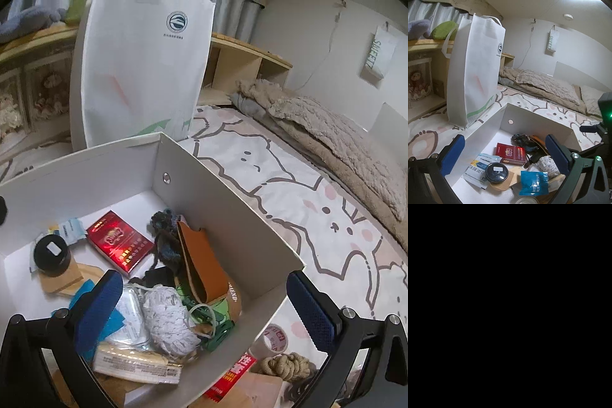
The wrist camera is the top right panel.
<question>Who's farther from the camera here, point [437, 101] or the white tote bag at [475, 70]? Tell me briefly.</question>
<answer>Point [437, 101] sits farther back.</answer>
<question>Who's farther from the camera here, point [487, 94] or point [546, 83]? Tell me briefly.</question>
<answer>Point [546, 83] sits farther back.</answer>
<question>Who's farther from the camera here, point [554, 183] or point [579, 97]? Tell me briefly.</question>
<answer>Point [579, 97] sits farther back.</answer>
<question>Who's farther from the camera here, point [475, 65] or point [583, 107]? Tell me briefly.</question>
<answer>Point [583, 107] sits farther back.</answer>
